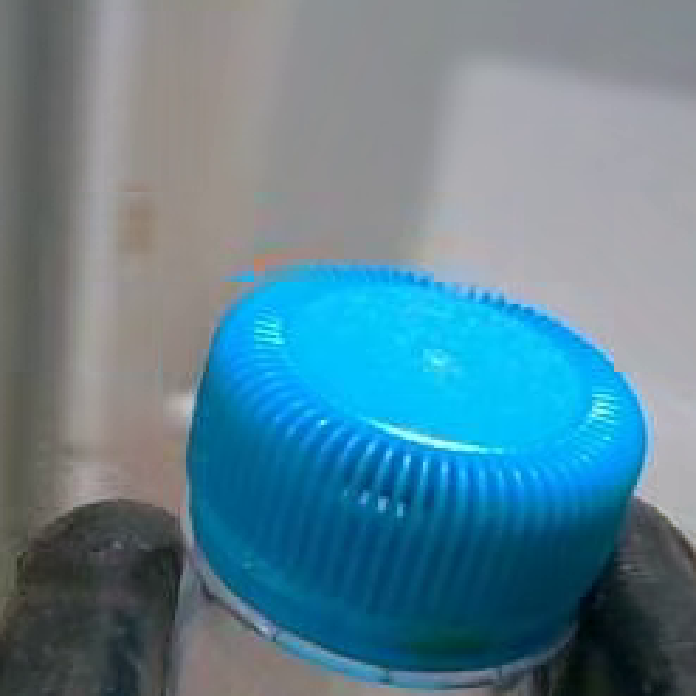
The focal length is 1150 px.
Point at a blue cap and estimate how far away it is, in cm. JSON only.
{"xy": [409, 455], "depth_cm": 6.9}
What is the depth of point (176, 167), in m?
0.30
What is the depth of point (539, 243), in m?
0.34
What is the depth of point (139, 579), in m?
0.08
